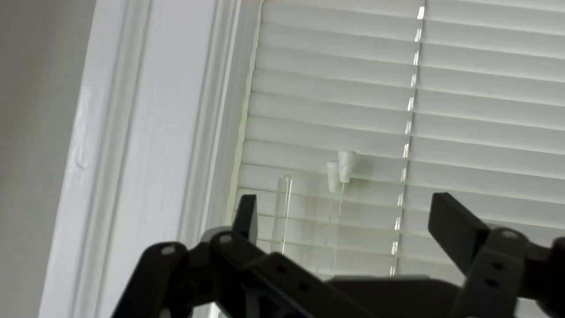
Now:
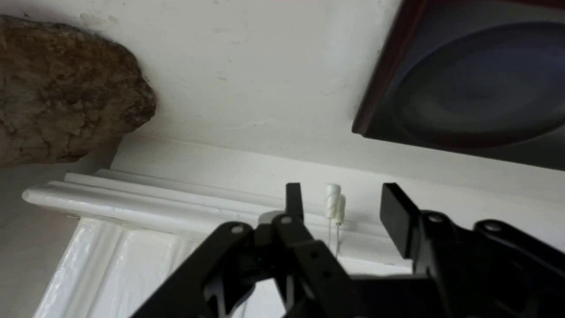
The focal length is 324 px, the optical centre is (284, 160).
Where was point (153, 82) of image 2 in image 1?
out of view
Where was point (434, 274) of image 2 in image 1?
on the gripper
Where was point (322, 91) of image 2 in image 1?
out of view
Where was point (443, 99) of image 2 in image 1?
out of view
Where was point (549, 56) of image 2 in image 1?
out of view
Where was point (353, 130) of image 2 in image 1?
out of view
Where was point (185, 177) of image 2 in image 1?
out of view
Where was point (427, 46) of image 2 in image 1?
out of view
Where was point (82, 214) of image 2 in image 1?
out of view
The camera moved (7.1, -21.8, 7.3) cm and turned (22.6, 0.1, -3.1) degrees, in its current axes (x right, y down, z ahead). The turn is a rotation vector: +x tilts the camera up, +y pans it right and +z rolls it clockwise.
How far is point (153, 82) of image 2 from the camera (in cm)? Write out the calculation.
Same point in image 1: out of view, so can't triangulate
Depth: about 21.6 cm
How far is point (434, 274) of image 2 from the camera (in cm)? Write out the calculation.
Same point in image 1: it moves with the camera, so can't triangulate
Depth: about 9.2 cm
